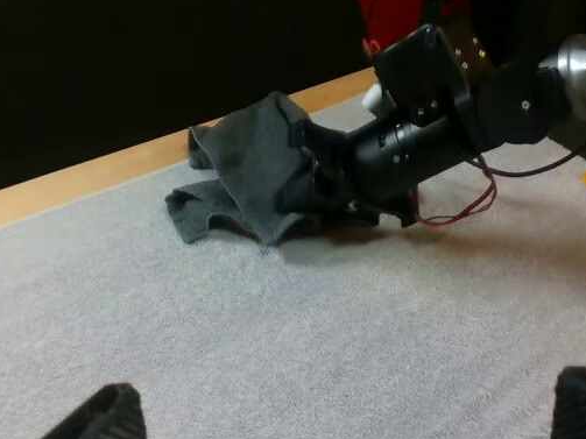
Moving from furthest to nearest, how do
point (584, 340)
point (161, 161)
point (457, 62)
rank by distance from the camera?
1. point (161, 161)
2. point (584, 340)
3. point (457, 62)

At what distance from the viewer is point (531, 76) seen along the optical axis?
48.3 centimetres

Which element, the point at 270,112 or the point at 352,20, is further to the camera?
the point at 352,20

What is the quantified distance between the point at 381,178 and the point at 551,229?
0.725ft

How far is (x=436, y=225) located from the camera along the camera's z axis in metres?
0.68

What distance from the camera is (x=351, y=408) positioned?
51.5 cm

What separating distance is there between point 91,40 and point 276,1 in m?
0.29

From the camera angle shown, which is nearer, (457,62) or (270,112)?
(457,62)

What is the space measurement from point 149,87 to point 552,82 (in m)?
0.66

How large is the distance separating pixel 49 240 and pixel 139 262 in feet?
0.29

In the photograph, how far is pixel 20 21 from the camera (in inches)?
36.11

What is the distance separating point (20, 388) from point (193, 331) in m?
0.13

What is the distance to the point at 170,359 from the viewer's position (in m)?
0.55

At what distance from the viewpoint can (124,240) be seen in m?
0.65

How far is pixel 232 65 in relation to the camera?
1.08 meters

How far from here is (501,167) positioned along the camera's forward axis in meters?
0.76

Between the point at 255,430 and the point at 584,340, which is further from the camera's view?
the point at 584,340

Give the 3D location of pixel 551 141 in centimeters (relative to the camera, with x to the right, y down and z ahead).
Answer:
(29.5, -8.9, 80.8)

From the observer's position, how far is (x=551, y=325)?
0.58m

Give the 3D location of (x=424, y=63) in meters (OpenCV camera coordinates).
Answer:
(0.092, -0.109, 0.501)

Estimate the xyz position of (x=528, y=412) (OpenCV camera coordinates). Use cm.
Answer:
(17.3, 14.2, 51.3)

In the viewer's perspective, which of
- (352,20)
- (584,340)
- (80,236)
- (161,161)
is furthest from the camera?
(352,20)

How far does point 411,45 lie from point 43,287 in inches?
14.11
